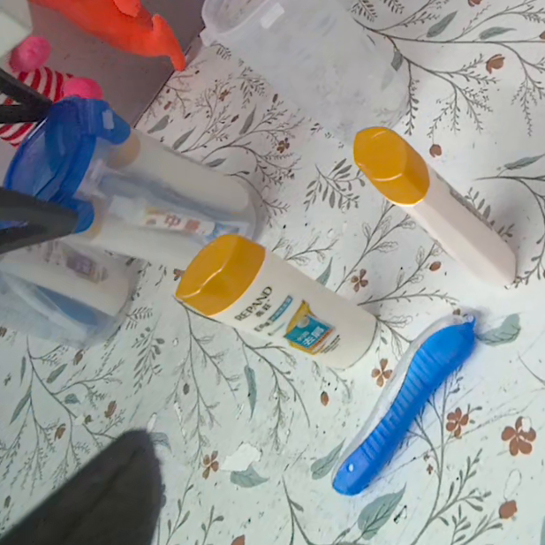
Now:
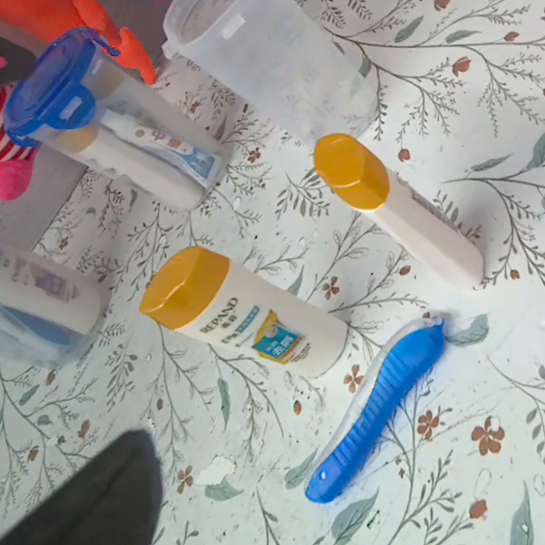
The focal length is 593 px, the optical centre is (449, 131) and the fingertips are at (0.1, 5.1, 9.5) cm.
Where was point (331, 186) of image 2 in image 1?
[371, 178]
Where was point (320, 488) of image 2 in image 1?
[347, 480]
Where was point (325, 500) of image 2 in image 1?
[352, 492]
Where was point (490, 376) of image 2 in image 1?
[521, 377]
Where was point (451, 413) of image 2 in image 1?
[481, 412]
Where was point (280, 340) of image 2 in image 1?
[311, 330]
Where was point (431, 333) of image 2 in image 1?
[462, 330]
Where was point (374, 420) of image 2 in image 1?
[402, 414]
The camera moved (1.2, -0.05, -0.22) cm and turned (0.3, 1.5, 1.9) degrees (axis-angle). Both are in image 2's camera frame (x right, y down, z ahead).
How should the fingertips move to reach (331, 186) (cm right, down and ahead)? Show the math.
In image 1: (371, 178)
Lens distortion: small
Without the rotation = (371, 178) rotated by (-0.3, -1.5, -1.9) degrees = (357, 184)
Disparity in x = 357 - 331 = 26 px
Pixels from centre = 357 - 449 = -92 px
Depth = (focal length * move right - pixels from centre * move ahead) / disparity = (593 * 1.2 - (-92) * (-0.22)) / 26 = (711.6 - 20.24) / 26 = 691.36 / 26 = 26.6 cm
Right of the camera: about -5.3 cm
Down from the camera: about 2.3 cm
From the fingertips = (right, down, depth) - fingertips = (-5.3, 2.3, 26.6) - (0.1, 5.1, 9.5) = (-5.4, -2.8, 17.1) cm
Between the fingers? no
